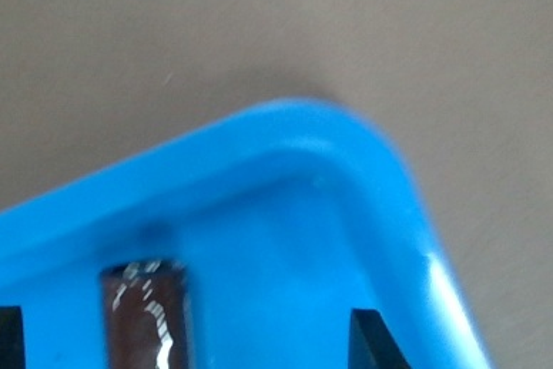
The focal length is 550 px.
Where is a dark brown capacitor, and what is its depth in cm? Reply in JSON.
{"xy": [146, 302], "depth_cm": 17.5}
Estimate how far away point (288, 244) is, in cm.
19.1
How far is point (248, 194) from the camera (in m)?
0.193
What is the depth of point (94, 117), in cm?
20.6
